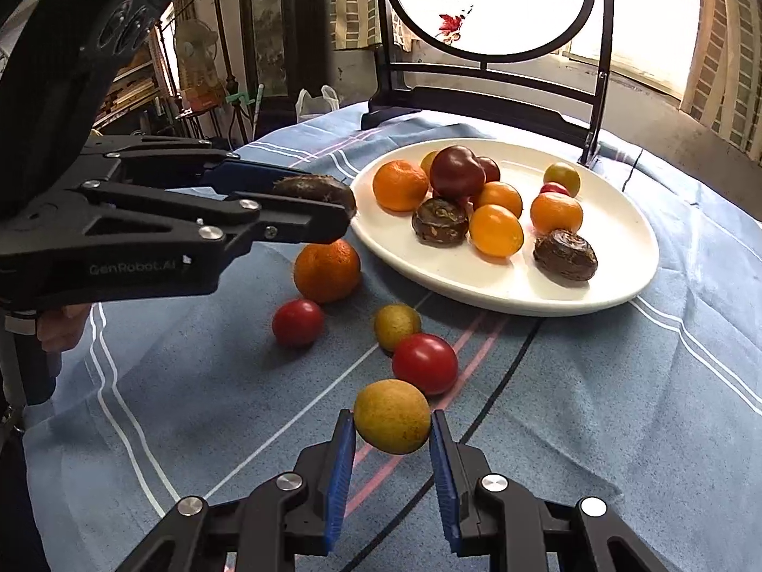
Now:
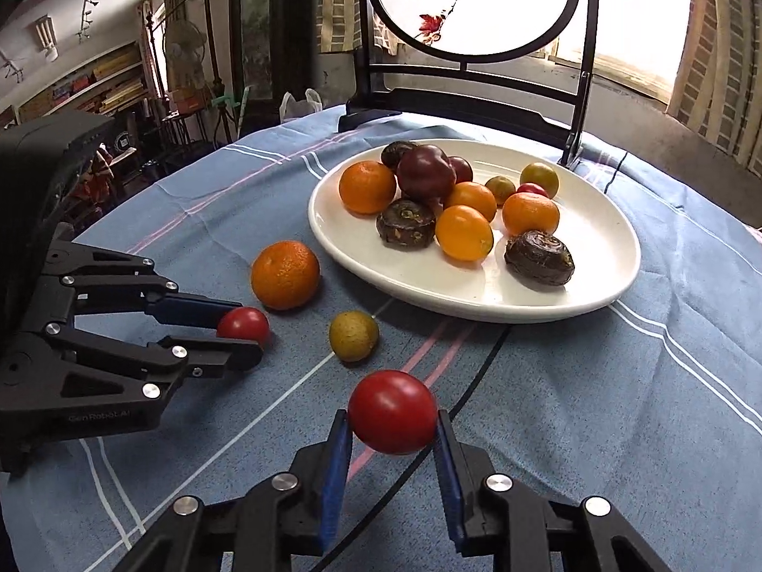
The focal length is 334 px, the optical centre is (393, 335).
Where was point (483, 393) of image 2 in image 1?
[519, 380]
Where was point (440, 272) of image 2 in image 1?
[474, 267]
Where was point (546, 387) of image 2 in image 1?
[575, 376]
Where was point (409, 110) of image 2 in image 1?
[430, 108]
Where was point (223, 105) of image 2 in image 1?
[237, 102]
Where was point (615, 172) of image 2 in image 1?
[632, 169]
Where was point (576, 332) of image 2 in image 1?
[600, 325]
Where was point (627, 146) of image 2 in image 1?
[642, 142]
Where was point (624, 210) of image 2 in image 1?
[642, 208]
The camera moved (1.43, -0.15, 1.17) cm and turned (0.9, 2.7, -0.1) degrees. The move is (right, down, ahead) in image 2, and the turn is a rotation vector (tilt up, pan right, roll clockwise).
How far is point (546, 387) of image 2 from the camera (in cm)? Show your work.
In image 1: (575, 376)
Lens distortion: too large to triangulate
Depth ~ 15.0 cm
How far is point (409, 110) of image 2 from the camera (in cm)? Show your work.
In image 1: (430, 108)
Lens distortion: too large to triangulate
Depth ~ 43.2 cm
